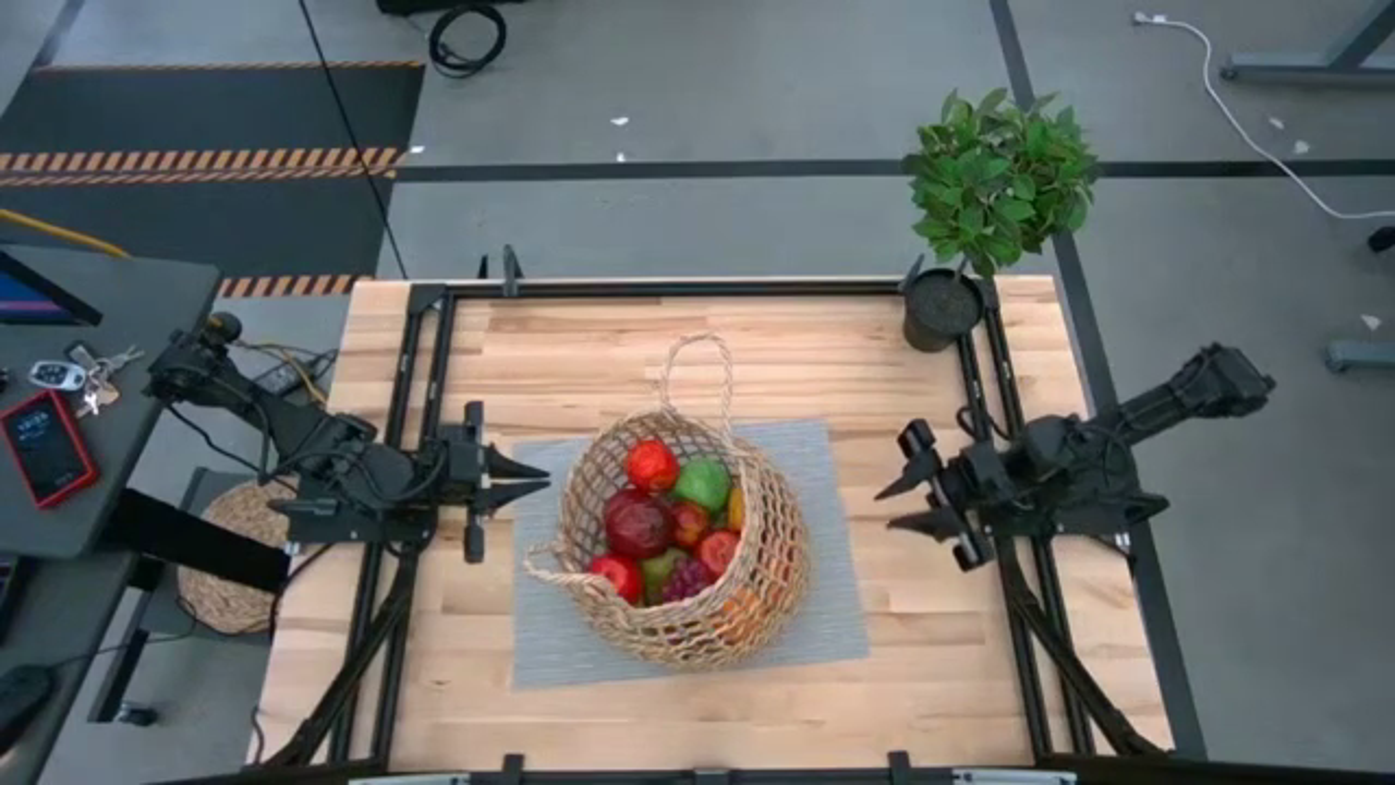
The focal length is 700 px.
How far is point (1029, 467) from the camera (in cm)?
78.7
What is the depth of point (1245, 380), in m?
0.85
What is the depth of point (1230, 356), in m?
0.86
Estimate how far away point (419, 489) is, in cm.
75.4
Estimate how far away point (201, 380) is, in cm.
76.1
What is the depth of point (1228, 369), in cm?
85.9
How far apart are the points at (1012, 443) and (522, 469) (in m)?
0.57
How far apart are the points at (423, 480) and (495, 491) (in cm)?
7.7
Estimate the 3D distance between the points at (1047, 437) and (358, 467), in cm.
72.0
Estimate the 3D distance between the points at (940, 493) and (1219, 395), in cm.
34.6
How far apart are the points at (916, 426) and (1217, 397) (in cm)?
35.0
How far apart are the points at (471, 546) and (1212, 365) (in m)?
0.92
